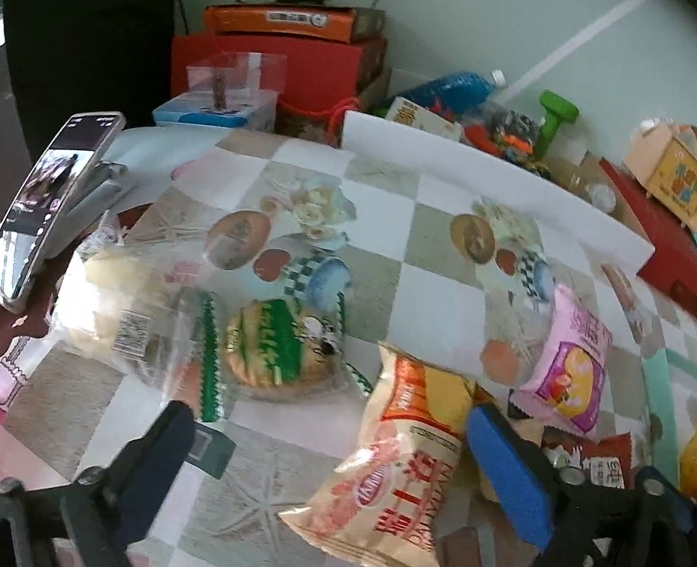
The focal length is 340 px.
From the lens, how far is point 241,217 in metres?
0.226

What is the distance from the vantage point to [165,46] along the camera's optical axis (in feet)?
1.263

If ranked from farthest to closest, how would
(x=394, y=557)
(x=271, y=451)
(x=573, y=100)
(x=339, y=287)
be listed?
(x=573, y=100)
(x=339, y=287)
(x=271, y=451)
(x=394, y=557)

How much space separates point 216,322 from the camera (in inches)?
5.95

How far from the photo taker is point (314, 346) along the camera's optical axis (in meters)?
0.150

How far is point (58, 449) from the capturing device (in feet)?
0.348

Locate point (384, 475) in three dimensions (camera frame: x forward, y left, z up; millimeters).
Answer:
(101, -13, -64)

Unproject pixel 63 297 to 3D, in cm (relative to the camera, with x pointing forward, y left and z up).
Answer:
(12.4, 14.0, -0.4)

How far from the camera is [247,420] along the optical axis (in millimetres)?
143

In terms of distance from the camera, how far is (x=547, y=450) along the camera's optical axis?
0.132 metres

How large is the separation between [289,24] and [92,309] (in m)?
0.440

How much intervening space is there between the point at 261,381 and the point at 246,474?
43 mm

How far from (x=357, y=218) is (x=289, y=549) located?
20.8 cm

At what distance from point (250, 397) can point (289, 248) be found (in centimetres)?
10.2

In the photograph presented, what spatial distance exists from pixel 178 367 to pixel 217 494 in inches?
2.33

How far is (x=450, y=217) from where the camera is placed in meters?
0.262

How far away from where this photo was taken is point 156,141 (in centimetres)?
30.1

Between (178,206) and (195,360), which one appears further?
(178,206)

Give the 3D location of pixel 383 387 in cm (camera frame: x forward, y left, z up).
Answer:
(13.8, -1.5, -4.4)

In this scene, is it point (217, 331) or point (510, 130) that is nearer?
point (217, 331)

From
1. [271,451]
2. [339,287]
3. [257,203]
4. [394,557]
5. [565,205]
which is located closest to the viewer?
[394,557]

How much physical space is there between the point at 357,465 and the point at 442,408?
3.9cm

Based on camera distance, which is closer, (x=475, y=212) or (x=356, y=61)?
(x=475, y=212)
